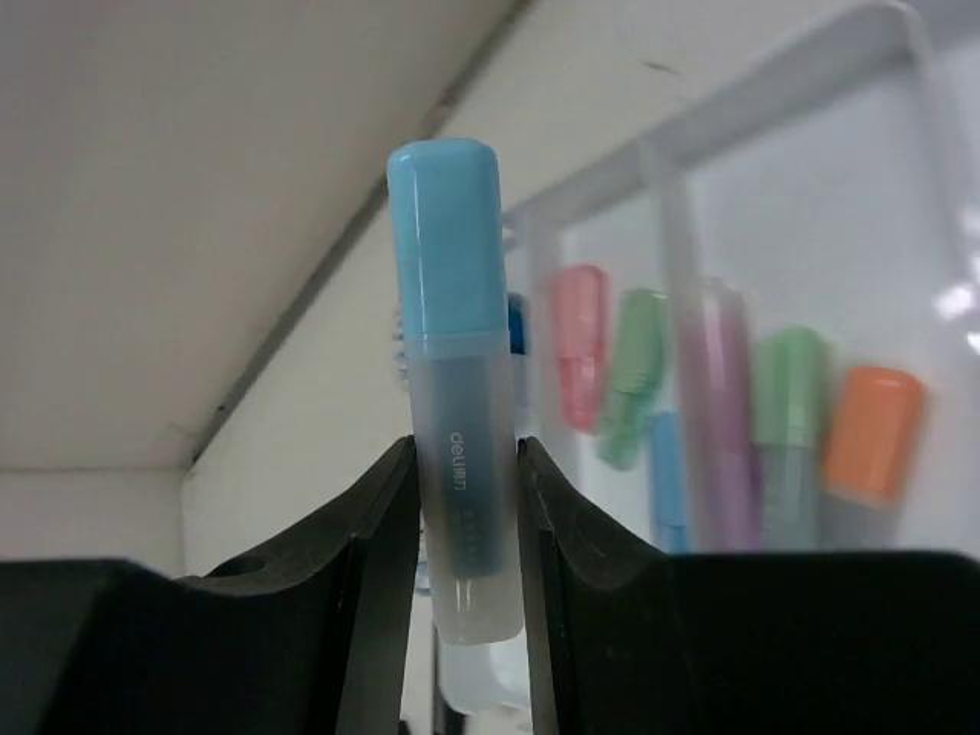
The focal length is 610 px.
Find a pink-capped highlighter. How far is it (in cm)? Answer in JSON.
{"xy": [579, 287], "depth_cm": 31.0}
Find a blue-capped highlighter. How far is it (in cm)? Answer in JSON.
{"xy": [444, 182], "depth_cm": 12.3}
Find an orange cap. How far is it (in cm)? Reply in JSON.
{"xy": [879, 412], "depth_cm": 20.0}
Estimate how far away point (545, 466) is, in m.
0.119
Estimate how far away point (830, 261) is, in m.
0.230
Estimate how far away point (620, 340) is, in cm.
28.9
